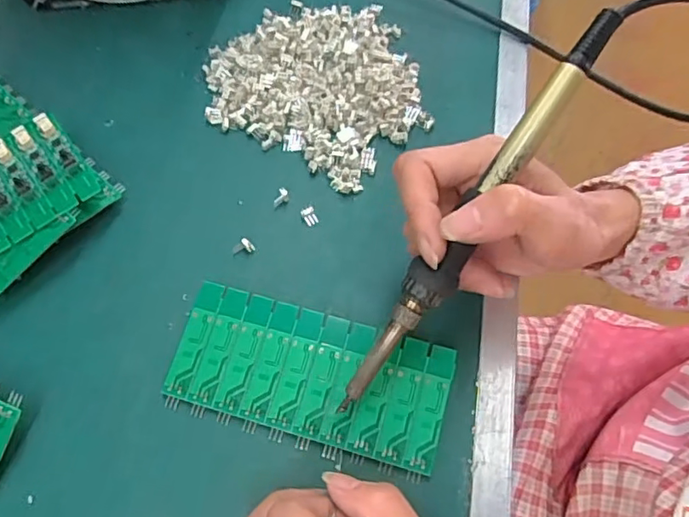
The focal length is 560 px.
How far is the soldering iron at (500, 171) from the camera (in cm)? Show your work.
Opposite edges: (623, 20), (344, 396)
True size across the view ≈ 20.1 cm
Size in pixels = sqrt((623 - 344)^2 + (396 - 20)^2) = 468 px
Distance from the camera = focal length * true size / size in pixels = 560 * 20.1 / 468 = 24.1 cm
